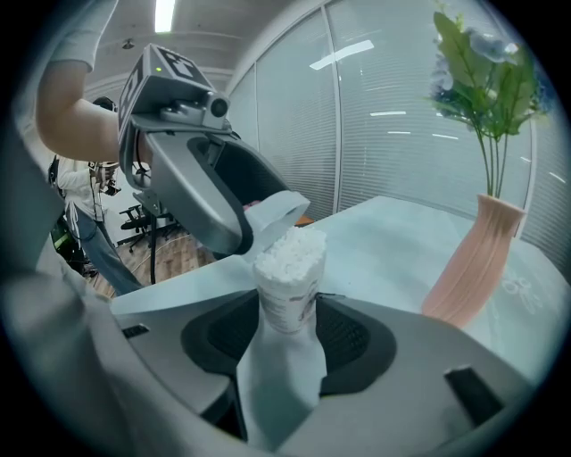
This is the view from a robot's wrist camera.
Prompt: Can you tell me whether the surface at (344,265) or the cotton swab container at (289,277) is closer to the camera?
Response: the cotton swab container at (289,277)

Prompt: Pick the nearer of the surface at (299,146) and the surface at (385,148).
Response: the surface at (385,148)

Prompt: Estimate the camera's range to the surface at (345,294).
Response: approximately 14.2 centimeters

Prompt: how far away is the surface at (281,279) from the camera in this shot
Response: approximately 7.5 centimeters

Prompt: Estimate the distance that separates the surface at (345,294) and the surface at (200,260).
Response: approximately 201.0 centimeters

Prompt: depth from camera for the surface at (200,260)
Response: approximately 165.4 centimeters

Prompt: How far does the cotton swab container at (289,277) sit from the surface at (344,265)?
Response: approximately 14.5 centimeters

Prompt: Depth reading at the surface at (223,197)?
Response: approximately 6.1 centimeters

